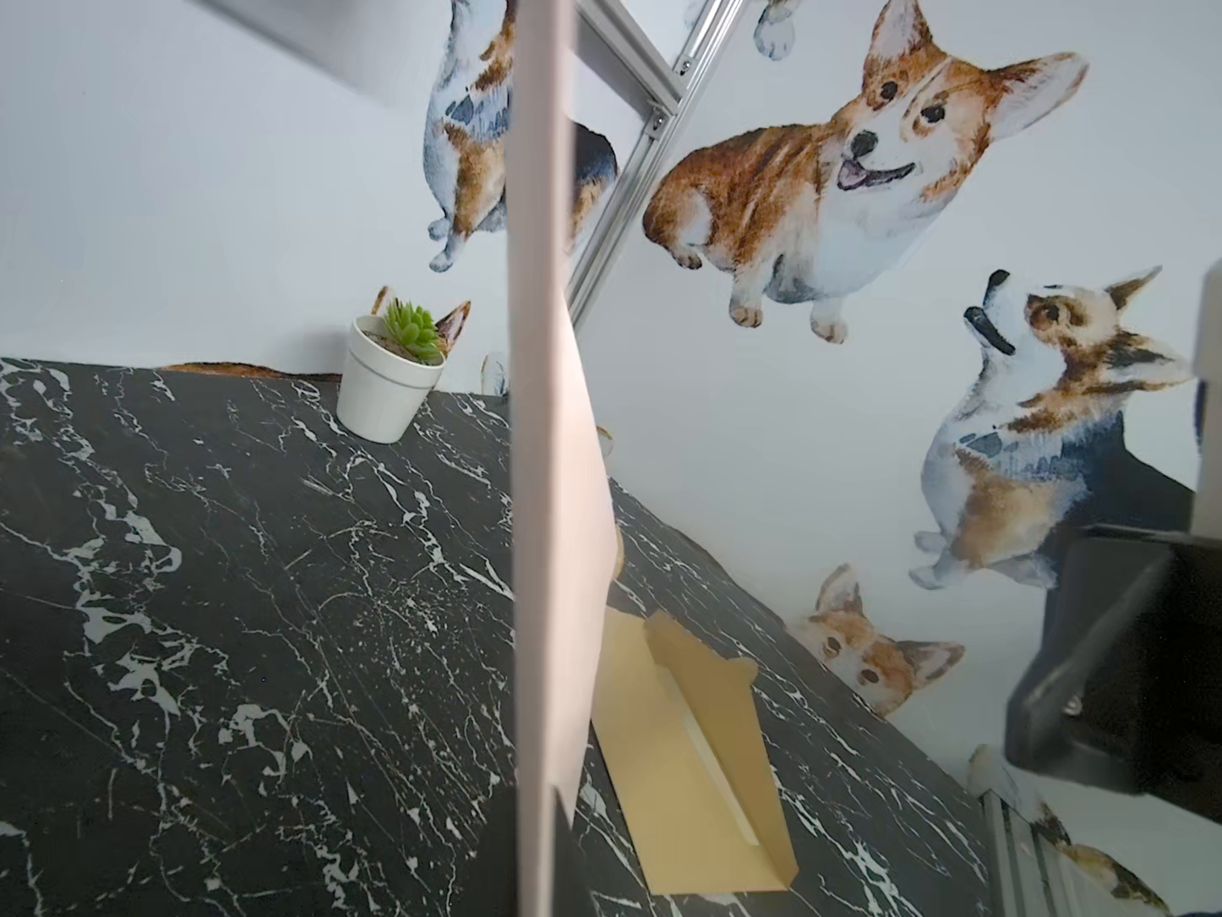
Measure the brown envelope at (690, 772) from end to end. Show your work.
True size ≈ 20.4 cm
Edge pixels: (657, 613), (715, 892)
Size in pixels = √((715 - 657)² + (892 - 613)²) = 285 px
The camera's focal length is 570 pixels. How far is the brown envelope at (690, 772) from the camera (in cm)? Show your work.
Depth = focal length × true size / size in pixels = 570 × 20.4 / 285 = 40.8 cm
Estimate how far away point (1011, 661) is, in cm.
58.7
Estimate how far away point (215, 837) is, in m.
0.232
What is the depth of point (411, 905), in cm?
24.7
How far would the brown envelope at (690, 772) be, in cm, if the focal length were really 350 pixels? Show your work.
Depth = focal length × true size / size in pixels = 350 × 20.4 / 285 = 25.1 cm
